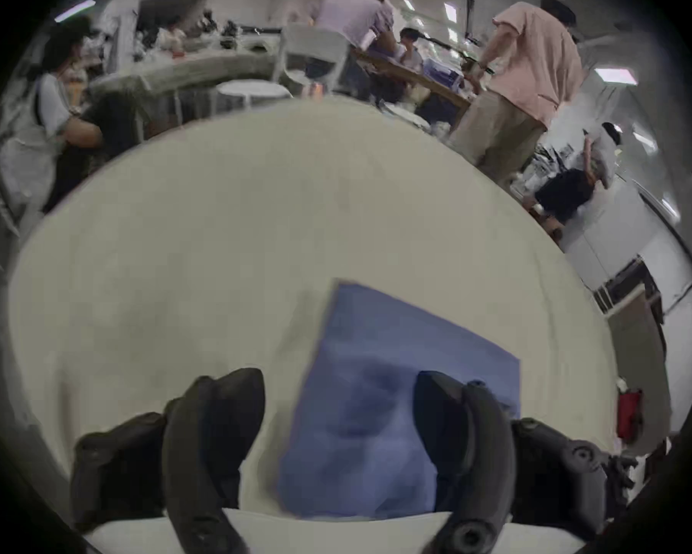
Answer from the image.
Does the spot at <432, 312> fall at a range of less than 40 centimetres from the camera? yes
For this image, is the camera closer to the spot at <413, 169> or not, when compared with the spot at <235, 362>? no
depth of the spot at <529, 289> 31.9 centimetres
closer to camera: the spot at <294, 259> or the spot at <438, 224>? the spot at <294, 259>
How much is the distance from the spot at <438, 224> to the spot at <235, 362>? 32.3 centimetres
